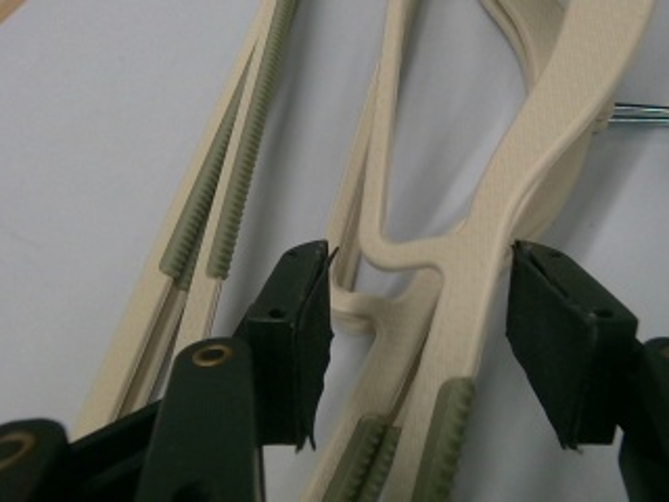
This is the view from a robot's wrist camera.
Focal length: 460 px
What is the distance between the camera and pixel [588, 308]?
Roughly 0.067 metres from the viewpoint.
Could you estimate how far pixel [400, 285] is from the camera?
0.133 metres, roughly.
Tell me the distance between pixel [588, 308] and pixel [425, 30].
The distance is about 0.140 metres.
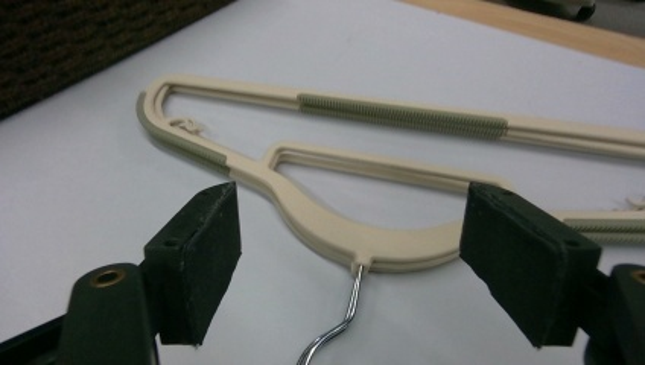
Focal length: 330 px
What is the distance between the camera and pixel [467, 169]?
Roughly 0.221 metres from the viewpoint.
Could you estimate how far pixel [374, 37] is from the camera?
0.329 metres, roughly.
Tell me the distance between pixel [346, 260] and pixel [446, 145].
The distance is about 0.115 metres.
